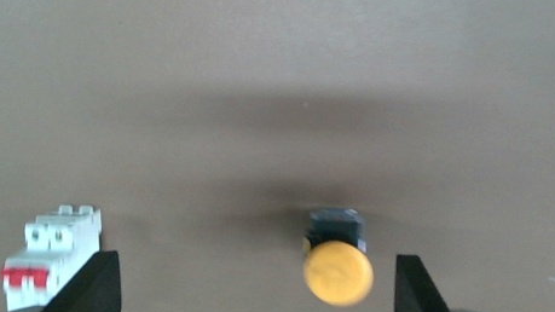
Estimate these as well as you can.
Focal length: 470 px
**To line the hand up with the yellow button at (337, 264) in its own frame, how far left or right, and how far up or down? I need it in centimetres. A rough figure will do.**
Right 4 cm; down 5 cm

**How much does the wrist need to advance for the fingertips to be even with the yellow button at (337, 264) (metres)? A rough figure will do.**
0.11 m

